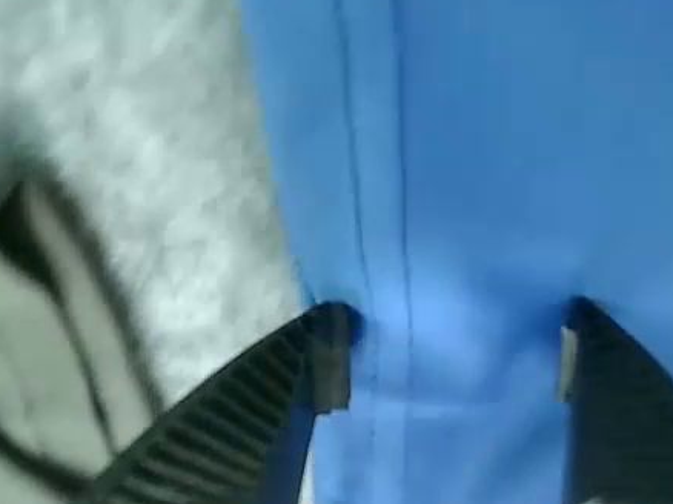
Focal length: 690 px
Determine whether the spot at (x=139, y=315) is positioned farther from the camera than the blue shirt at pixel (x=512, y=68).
yes
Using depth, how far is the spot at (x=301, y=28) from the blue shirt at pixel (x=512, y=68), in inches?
~1.2 in
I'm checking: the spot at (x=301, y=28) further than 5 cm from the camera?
yes
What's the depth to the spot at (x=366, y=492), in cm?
~15.1 cm
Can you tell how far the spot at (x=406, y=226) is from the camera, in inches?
~4.4 in
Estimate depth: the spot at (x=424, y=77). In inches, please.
~3.8 in
